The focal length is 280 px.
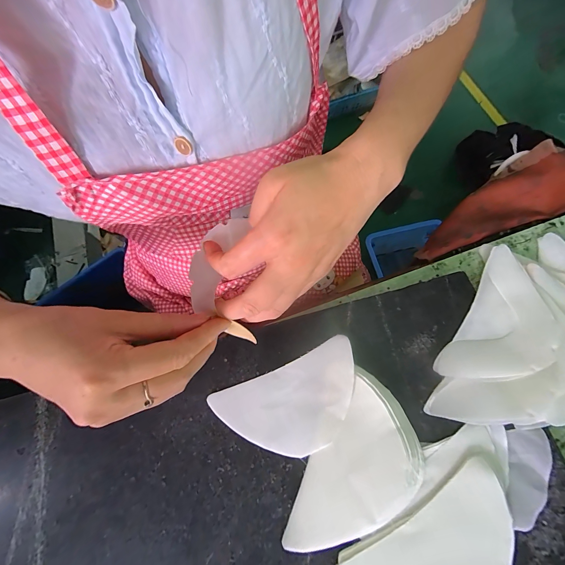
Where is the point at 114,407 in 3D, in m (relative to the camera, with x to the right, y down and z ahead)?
(-0.096, 0.072, 0.160)

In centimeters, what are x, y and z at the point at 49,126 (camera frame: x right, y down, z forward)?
(-12.2, -8.2, 14.6)

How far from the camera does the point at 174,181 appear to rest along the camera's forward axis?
193mm

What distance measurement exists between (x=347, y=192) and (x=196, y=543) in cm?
31.7

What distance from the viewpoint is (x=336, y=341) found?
285 mm

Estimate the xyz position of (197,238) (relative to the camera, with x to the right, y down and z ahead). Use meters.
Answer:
(-0.094, -0.049, 0.310)

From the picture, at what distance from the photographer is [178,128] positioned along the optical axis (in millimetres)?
169

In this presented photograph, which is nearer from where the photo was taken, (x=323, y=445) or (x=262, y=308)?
(x=262, y=308)

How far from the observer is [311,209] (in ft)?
0.602

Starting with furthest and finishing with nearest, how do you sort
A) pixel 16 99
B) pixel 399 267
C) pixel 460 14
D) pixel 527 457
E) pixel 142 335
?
pixel 399 267 → pixel 527 457 → pixel 460 14 → pixel 142 335 → pixel 16 99

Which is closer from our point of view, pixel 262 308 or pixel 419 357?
pixel 262 308

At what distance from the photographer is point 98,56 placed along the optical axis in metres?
0.148

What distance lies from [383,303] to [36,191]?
30.5 cm

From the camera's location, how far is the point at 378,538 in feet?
0.766

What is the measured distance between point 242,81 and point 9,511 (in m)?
0.417

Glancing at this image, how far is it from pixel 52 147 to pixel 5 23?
5.2 cm

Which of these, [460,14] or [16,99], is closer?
[16,99]

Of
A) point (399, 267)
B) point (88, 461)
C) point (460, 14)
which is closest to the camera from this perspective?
point (460, 14)

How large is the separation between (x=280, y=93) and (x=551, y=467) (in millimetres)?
371

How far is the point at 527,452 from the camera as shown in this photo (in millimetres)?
248

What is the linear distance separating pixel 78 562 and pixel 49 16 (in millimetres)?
395

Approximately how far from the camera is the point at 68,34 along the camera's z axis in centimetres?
14.1

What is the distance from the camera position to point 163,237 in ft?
0.991
